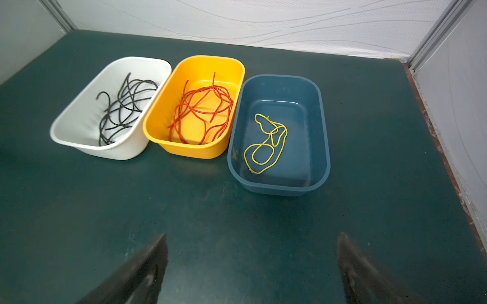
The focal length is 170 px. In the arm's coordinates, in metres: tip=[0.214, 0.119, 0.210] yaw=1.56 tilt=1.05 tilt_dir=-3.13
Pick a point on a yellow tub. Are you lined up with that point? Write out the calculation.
Yellow tub: pixel (196, 69)
Where the gripper would land if lowered straight down: (254, 257)
Gap right in the picture ≈ -0.142 m
Gap up in the picture ≈ 0.387 m
Picture right, in the arm's axes = (cos(yaw), sin(yaw)) = (cos(1.56), sin(1.56)) = (0.011, 1.000)
Picture up, in the arm's axes = (-sin(yaw), cos(yaw)) = (-1.000, 0.011)
Move = gap right × picture right + gap up × picture up = -0.142 × (0.011, 1.000) + 0.387 × (-1.000, 0.011) = (-0.389, -0.138) m
Goal = tip + move = (0.214, 0.119) + (-0.389, -0.138) = (-0.175, -0.019) m
Length of the move = √((-0.389)² + (-0.138)²) = 0.413 m
Lined up (within 0.02 m)? 0.413 ≥ 0.02, so no
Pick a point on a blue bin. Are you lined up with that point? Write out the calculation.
Blue bin: pixel (284, 97)
Where the gripper would land if lowered straight down: (254, 257)
Gap right in the picture ≈ 0.078 m
Gap up in the picture ≈ 0.309 m
Picture right, in the arm's axes = (cos(yaw), sin(yaw)) = (cos(1.56), sin(1.56)) = (0.011, 1.000)
Picture up, in the arm's axes = (-sin(yaw), cos(yaw)) = (-1.000, 0.011)
Move = gap right × picture right + gap up × picture up = 0.078 × (0.011, 1.000) + 0.309 × (-1.000, 0.011) = (-0.308, 0.081) m
Goal = tip + move = (0.214, 0.119) + (-0.308, 0.081) = (-0.094, 0.200) m
Length of the move = √((-0.308)² + 0.081²) = 0.318 m
Lined up (within 0.02 m)? 0.318 ≥ 0.02, so no
